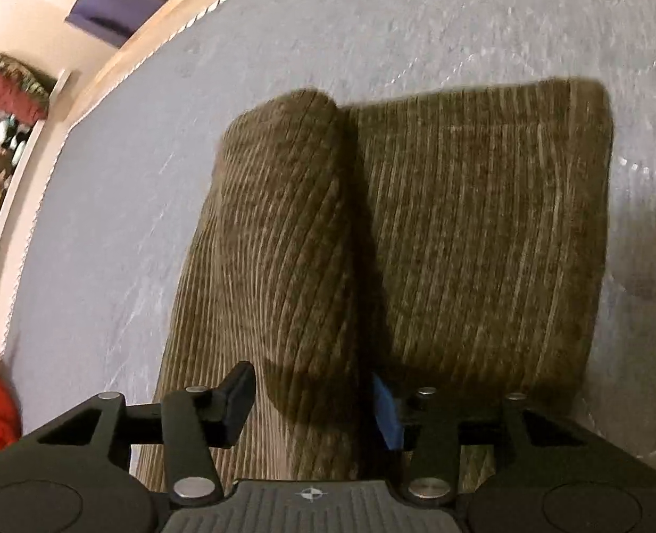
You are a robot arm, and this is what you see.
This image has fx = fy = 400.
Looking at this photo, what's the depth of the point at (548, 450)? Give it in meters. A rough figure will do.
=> 0.06 meters
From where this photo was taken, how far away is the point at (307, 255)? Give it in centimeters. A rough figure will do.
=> 15 centimeters
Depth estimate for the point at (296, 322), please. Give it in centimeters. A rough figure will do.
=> 13 centimeters
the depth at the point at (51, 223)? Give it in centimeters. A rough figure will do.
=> 83 centimeters
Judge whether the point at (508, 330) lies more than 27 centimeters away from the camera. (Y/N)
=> N
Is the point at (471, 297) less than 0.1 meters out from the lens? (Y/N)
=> N
